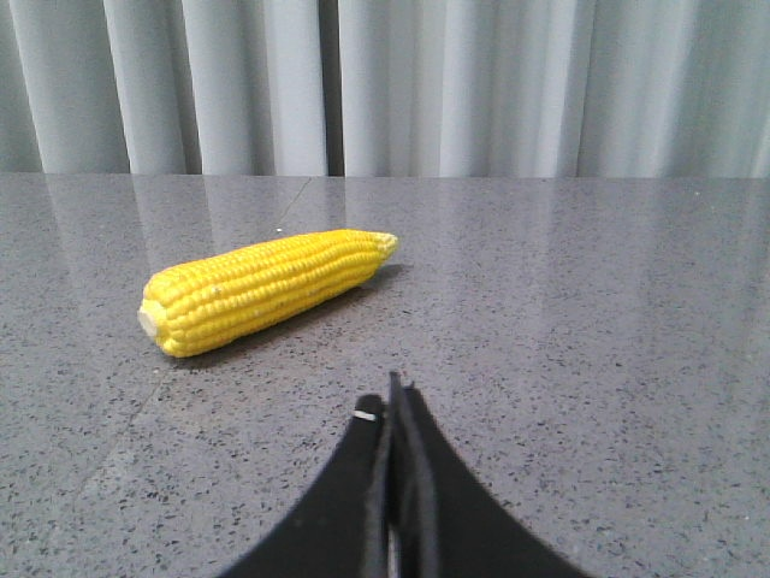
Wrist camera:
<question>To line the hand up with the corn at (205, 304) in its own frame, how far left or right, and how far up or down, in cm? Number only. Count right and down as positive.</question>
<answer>(-9.5, 5.0)</answer>
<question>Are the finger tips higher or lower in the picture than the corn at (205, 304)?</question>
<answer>lower</answer>
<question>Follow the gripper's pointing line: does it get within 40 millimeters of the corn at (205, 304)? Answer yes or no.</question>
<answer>no</answer>
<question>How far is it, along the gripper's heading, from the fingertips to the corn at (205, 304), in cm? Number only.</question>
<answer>18.2</answer>
